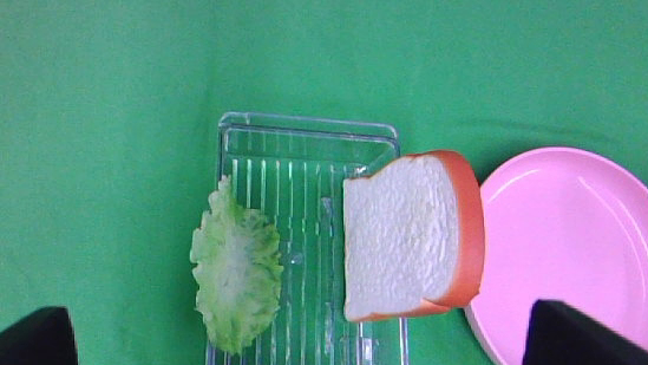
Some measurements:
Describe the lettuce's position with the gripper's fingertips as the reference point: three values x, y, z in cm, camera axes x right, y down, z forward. -4.5, 1.3, 28.8
